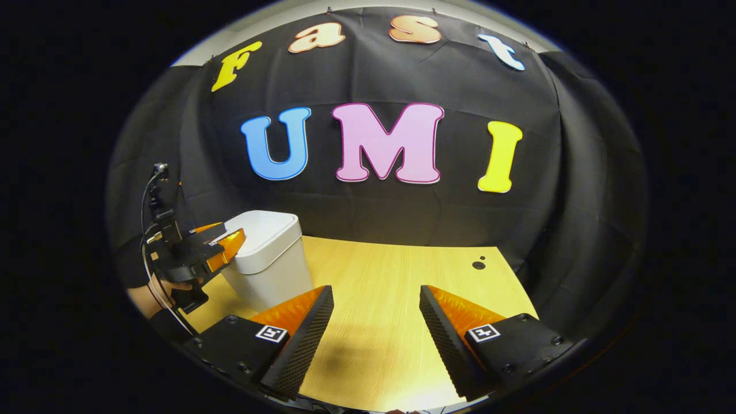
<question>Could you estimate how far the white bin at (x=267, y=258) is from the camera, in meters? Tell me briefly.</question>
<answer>Looks like 0.289 m.</answer>
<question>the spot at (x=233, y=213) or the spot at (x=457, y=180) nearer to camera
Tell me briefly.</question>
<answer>The spot at (x=457, y=180) is the nearer one.</answer>
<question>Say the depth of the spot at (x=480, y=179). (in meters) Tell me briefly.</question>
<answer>Roughly 0.555 m from the viewpoint.</answer>
